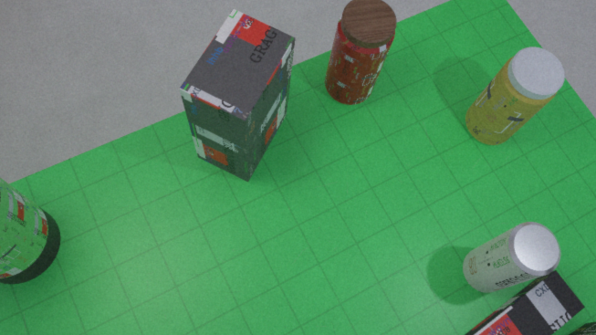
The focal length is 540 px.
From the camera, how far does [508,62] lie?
23.63 inches

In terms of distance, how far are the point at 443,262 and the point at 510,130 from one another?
180 mm

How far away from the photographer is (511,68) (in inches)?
22.86

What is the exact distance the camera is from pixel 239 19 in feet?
1.747

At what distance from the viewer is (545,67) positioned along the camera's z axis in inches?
22.85

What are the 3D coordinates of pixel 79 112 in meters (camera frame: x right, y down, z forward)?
(-0.563, -0.142, 1.423)

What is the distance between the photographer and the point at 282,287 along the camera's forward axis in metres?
0.622

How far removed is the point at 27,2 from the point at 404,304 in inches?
54.99

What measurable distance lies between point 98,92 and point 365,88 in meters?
0.994

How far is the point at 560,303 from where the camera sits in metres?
0.598

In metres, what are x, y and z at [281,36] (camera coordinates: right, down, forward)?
(-0.016, -0.129, 0.529)

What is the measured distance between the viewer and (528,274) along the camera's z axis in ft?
1.689

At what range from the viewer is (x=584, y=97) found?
155.1cm

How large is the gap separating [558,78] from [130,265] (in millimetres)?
514
